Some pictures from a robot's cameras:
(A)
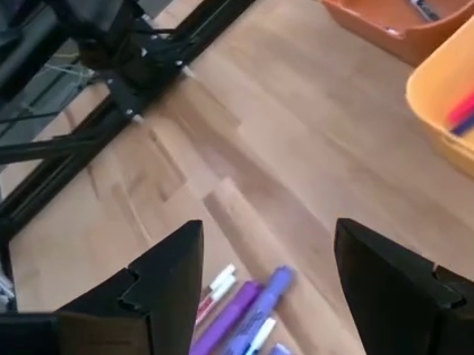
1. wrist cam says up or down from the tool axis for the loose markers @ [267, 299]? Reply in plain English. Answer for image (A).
Down, toward the loose markers @ [267, 299].
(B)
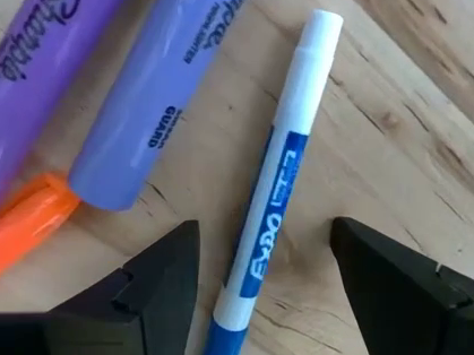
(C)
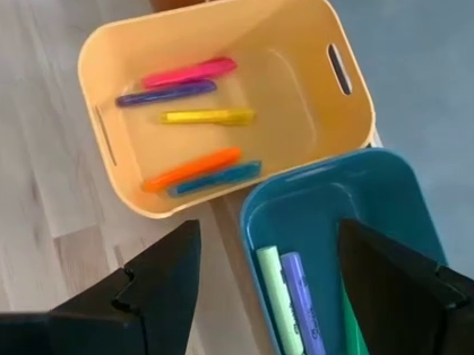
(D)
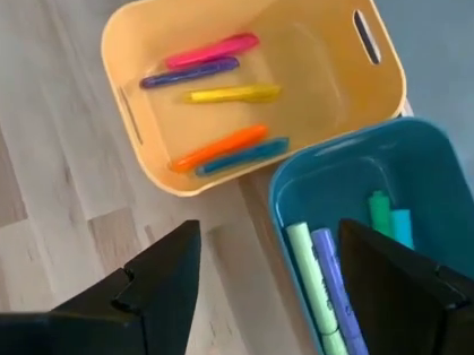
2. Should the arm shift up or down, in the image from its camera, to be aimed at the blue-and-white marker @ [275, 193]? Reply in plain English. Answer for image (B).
Move up in the image.
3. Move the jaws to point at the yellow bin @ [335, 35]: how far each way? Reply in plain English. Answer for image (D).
Correction is 7.6 centimetres right and 5.4 centimetres up.
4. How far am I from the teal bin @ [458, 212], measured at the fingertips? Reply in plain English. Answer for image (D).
Around 23.5 centimetres to the teal bin @ [458, 212].
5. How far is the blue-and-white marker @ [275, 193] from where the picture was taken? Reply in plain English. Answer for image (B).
Looks like 8.8 centimetres.
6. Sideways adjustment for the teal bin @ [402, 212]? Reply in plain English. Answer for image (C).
Approximately 12.6 centimetres right.
